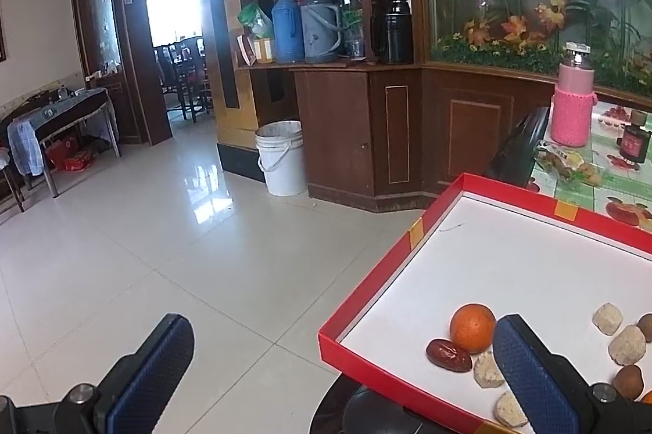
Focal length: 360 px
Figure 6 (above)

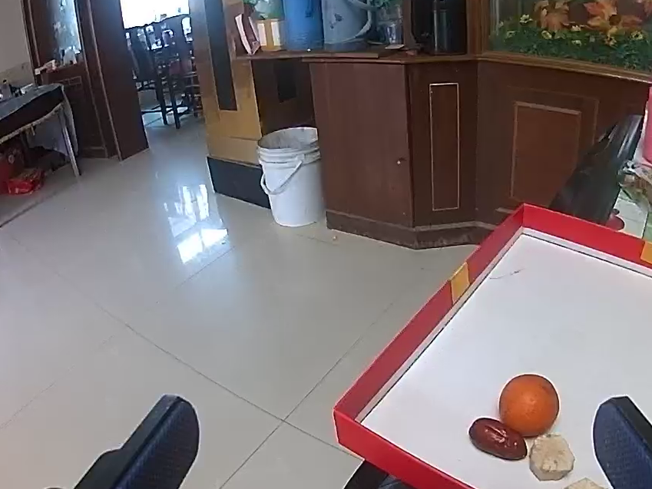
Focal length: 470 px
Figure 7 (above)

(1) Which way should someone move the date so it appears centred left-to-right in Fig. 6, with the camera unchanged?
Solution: left
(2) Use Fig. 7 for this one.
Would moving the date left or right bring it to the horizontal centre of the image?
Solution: left
